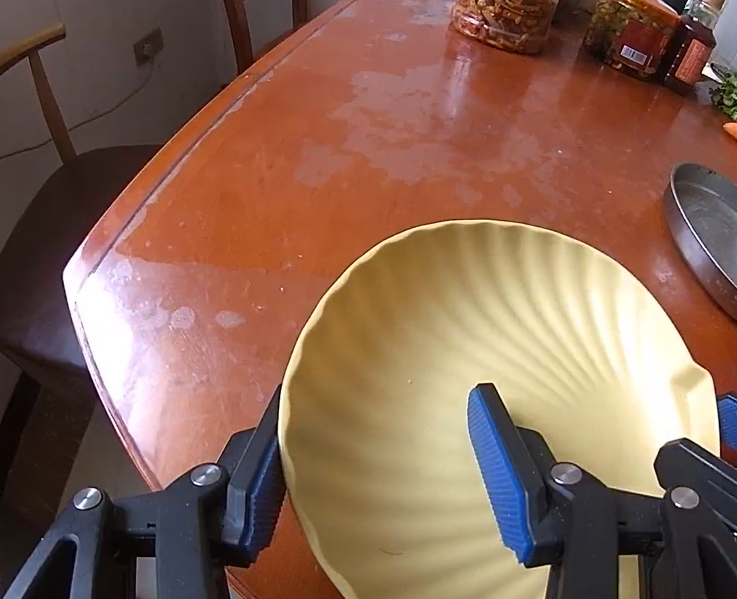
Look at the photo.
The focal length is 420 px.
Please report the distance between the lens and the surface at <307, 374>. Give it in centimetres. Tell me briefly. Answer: Approximately 11.1 cm.
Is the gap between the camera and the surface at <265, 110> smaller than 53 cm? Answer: yes
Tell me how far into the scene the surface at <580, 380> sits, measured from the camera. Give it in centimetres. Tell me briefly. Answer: It's 13.4 cm away.
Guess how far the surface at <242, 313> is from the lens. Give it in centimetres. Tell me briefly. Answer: About 15.1 cm from the camera.
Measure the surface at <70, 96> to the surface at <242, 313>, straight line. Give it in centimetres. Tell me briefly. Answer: About 93.4 cm, straight-line.
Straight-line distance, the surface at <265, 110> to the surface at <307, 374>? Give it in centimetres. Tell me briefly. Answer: Roughly 18.2 cm in a straight line.
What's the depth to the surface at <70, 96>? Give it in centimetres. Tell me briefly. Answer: About 67.6 cm.
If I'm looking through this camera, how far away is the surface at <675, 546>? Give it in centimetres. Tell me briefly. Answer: Depth: 4.9 cm.
